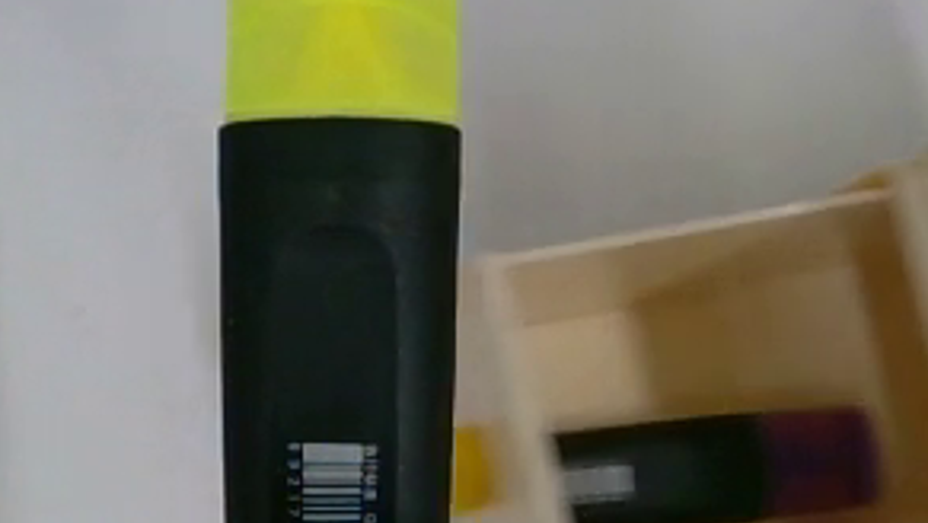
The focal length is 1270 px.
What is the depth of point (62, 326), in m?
0.373
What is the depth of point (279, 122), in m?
0.136
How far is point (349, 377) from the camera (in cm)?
13.8
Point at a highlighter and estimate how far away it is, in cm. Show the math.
Pixel: (339, 87)
Edge pixels: (221, 299), (454, 299)
Size in pixels = 454 - 221 = 233 px
Real size: about 2.6 cm
Depth = focal length * real size / size in pixels = 1270 * 2.6 / 233 = 14.2 cm
